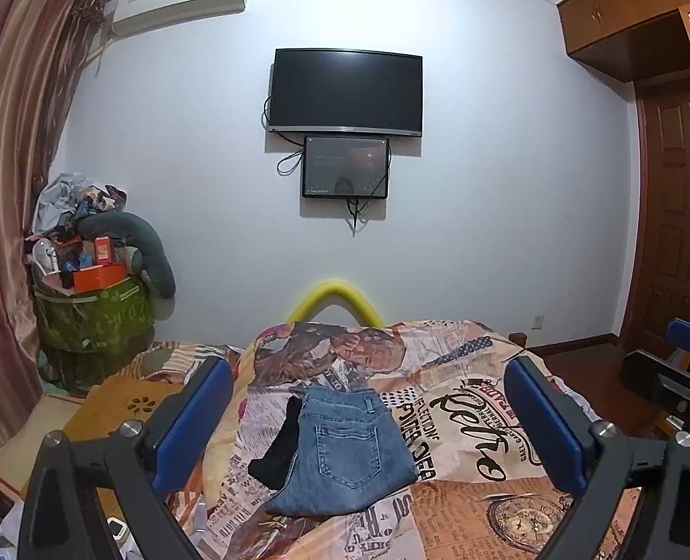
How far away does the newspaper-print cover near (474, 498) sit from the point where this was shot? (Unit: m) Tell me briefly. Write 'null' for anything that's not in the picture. 0.38m or so.
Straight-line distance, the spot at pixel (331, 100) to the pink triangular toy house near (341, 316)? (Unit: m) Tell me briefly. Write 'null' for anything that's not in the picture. null
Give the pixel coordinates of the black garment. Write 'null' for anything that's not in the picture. (277, 456)
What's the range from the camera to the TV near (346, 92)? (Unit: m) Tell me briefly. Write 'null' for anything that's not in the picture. The TV near (346, 92) sits about 1.34m away.
